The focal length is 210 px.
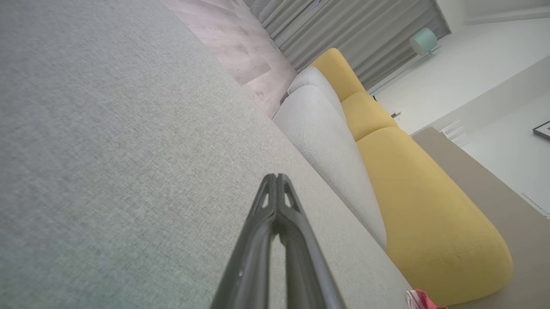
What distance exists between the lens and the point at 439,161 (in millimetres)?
1368

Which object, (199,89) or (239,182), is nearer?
(239,182)

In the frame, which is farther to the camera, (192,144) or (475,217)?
(475,217)

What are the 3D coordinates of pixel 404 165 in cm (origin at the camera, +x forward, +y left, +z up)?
(110.7, -69.6, -1.0)

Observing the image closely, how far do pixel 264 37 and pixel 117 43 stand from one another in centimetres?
308.9

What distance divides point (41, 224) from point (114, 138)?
6.4 centimetres

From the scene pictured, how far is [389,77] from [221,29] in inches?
104.65

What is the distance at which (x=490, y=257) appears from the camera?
634mm

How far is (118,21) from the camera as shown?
0.207 meters

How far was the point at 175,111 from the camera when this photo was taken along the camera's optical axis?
0.195 metres

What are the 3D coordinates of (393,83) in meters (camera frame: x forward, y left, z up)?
(2.880, -1.660, 1.109)

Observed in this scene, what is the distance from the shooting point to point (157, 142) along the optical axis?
0.163 m

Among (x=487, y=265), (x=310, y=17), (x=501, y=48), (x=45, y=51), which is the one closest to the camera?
(x=45, y=51)

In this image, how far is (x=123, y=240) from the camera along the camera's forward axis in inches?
4.49

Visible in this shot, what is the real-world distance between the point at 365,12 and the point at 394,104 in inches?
61.66

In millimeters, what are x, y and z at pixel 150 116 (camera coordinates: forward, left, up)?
(170, 101, 38)

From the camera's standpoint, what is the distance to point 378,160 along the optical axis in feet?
4.252

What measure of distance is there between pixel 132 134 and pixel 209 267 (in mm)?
109

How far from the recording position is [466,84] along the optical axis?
1.743 meters

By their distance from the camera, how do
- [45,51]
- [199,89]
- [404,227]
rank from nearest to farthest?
[45,51] < [199,89] < [404,227]

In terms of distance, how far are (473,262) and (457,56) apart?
101.82 inches

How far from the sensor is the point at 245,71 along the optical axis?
5.033 ft

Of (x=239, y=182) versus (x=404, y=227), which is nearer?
(x=239, y=182)
